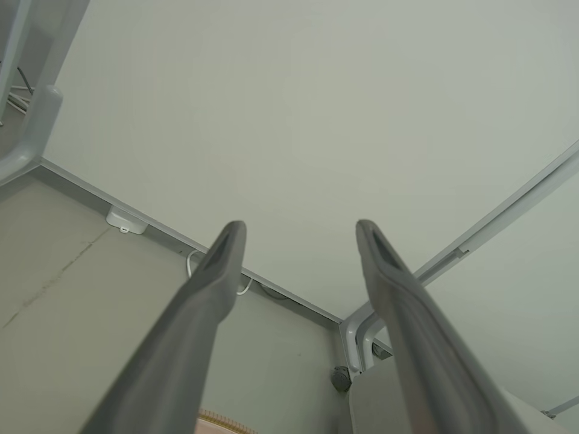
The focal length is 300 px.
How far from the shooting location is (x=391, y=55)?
1.796ft

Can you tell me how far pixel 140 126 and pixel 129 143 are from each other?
0.155 ft

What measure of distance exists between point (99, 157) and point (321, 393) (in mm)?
801

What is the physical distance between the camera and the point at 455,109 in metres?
0.597

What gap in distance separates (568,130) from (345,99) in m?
0.534

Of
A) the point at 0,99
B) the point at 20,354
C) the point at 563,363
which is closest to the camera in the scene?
the point at 20,354

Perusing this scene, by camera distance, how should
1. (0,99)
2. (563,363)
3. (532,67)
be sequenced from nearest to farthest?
(532,67) < (0,99) < (563,363)

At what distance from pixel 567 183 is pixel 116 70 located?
107.9cm

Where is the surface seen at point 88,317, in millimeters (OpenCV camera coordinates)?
(-380, 191, 577)

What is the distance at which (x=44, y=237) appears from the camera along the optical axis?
63.1 centimetres

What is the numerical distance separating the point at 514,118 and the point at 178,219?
32.34 inches

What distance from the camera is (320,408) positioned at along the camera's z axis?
0.755m

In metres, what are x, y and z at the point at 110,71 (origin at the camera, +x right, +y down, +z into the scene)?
(-0.345, -0.282, 0.572)

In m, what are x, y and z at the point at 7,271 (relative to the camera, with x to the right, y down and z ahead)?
(-0.507, 0.099, 0.544)

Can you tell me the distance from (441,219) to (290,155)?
43.5 cm

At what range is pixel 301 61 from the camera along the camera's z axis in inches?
21.95

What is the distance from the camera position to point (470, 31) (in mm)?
518

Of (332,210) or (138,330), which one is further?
(332,210)

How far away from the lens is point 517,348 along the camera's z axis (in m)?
1.039

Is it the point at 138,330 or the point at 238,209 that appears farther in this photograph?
the point at 238,209

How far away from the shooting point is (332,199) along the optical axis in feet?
2.350

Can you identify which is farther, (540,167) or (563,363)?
(563,363)

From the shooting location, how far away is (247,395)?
66.6 centimetres
